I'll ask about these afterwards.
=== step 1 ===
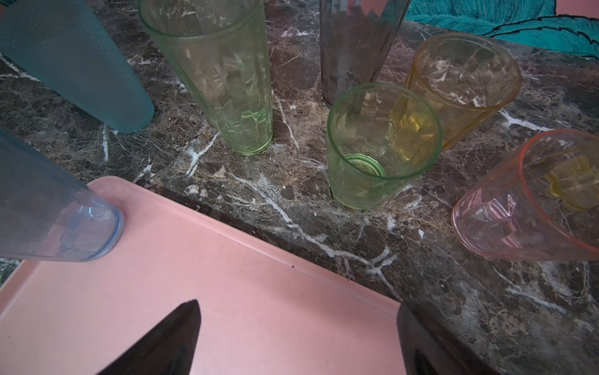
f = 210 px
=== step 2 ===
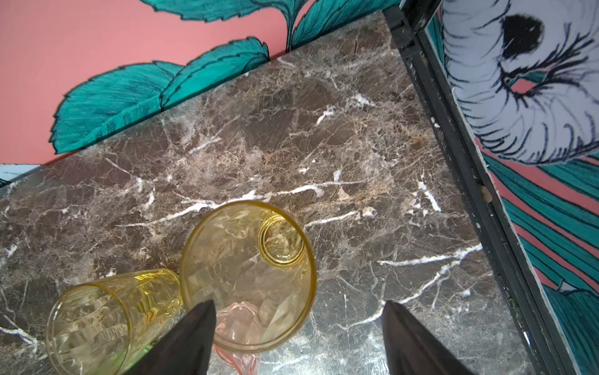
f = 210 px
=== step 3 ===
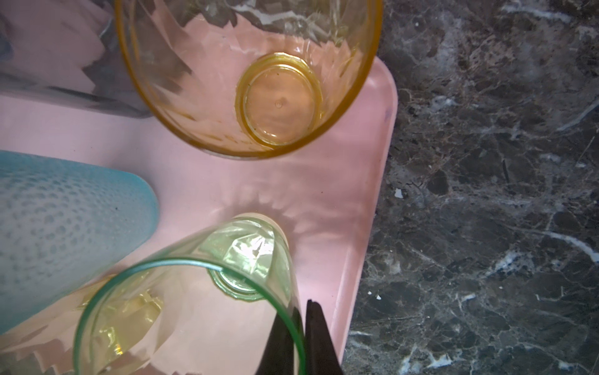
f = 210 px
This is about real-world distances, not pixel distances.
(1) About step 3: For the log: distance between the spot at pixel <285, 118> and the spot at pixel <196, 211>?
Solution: Roughly 0.10 m.
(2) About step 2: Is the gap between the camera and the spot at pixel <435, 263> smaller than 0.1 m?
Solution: No.
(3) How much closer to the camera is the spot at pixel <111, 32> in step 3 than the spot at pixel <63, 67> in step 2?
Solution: 0.11 m.
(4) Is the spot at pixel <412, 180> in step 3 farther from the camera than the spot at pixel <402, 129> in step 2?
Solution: No.
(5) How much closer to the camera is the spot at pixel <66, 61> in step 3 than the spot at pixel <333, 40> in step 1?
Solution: 0.11 m.
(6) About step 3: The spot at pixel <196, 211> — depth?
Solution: Roughly 0.17 m.
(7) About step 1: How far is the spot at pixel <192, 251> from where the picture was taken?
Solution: Roughly 0.22 m.
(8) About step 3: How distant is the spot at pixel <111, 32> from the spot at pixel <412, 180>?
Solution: Roughly 0.20 m.
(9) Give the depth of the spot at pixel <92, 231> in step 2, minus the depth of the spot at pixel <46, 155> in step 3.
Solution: 0.12 m.
